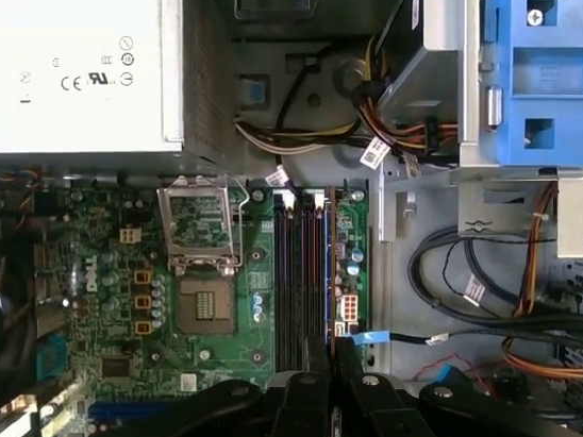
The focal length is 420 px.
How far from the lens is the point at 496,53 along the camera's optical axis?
6.07 inches

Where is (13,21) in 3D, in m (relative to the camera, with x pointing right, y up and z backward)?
(-0.106, 0.075, -0.162)

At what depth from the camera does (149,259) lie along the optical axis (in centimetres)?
30.8

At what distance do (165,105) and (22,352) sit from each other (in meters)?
0.19

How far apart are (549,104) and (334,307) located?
7.55 inches

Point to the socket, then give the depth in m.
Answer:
(206,306), 0.307 m

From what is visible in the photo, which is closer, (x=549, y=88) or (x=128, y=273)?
(x=549, y=88)

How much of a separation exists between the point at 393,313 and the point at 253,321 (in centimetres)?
10.6

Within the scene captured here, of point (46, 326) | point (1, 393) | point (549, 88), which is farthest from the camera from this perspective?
point (46, 326)

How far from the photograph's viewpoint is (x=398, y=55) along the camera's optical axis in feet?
0.67

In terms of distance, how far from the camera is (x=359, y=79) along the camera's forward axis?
1.015 ft

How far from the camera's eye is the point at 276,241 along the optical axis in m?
0.30

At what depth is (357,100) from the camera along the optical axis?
25.0 centimetres

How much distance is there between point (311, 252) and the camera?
0.30 metres

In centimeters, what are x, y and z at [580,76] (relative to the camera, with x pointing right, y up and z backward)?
(10.6, 5.2, -15.0)

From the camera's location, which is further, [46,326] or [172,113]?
[46,326]

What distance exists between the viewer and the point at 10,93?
163mm

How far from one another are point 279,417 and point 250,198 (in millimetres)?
223
